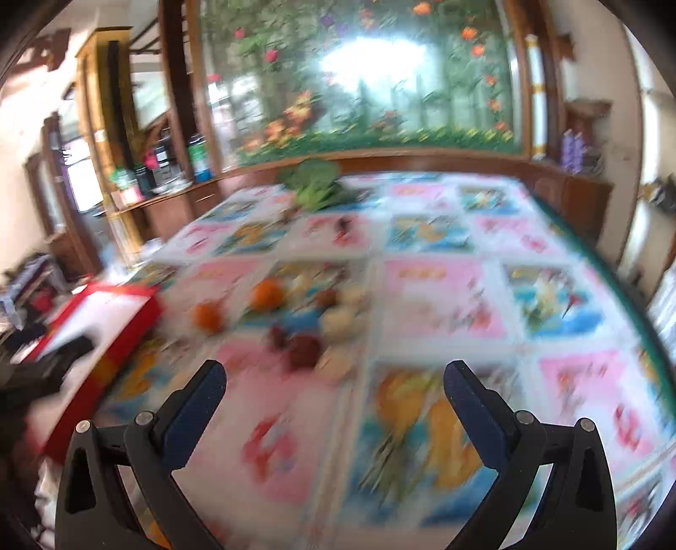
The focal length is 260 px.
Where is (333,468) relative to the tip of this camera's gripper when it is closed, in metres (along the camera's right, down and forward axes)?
(-0.002, 0.074, 0.002)

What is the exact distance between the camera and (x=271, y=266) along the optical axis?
333 millimetres

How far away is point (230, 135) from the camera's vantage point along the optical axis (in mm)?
1226

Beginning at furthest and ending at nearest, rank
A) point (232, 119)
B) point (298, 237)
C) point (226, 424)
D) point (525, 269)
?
1. point (232, 119)
2. point (298, 237)
3. point (525, 269)
4. point (226, 424)

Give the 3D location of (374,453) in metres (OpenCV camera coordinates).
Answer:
(0.024, 0.103, 0.136)

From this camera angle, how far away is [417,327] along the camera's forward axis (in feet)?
0.713

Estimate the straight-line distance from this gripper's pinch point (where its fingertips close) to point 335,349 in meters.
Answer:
0.083

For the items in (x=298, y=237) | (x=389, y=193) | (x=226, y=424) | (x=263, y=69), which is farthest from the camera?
(x=263, y=69)

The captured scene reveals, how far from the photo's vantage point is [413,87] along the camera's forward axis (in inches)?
37.62

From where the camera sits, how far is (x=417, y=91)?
3.163 ft

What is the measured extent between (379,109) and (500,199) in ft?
3.104

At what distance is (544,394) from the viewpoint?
13.6cm

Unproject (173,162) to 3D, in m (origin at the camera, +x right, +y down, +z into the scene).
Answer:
(-1.114, -0.856, 1.399)

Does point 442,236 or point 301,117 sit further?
point 301,117

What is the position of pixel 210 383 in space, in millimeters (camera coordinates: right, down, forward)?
(-48, 37, 87)

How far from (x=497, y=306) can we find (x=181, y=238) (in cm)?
55.2

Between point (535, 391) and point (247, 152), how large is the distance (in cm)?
153.9

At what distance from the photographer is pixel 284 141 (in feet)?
3.939

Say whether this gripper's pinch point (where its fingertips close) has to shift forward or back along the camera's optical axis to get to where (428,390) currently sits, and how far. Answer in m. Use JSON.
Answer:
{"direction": "forward", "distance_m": 0.037}

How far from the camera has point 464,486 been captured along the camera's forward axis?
0.105 meters

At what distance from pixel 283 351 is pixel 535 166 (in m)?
1.432

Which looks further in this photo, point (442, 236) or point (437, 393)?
point (442, 236)

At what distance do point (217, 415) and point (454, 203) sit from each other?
482mm

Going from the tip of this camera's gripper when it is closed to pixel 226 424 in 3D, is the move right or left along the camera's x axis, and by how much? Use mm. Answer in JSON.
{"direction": "left", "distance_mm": 81}

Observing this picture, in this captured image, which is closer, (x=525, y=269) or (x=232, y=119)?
(x=525, y=269)

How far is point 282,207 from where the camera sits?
20.66 inches

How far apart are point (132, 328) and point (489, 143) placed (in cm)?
147.8
